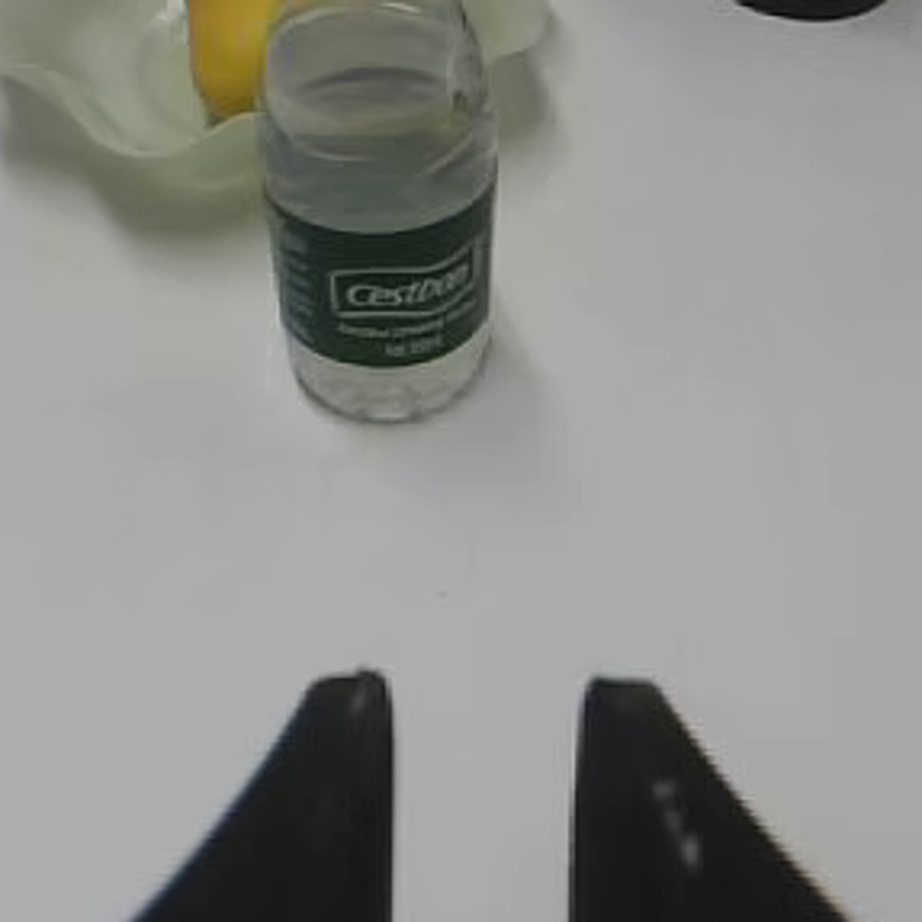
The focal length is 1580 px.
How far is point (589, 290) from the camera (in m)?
0.50
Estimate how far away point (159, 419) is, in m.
0.47
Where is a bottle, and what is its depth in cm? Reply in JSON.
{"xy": [377, 126], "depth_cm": 39.0}
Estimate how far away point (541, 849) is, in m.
0.38
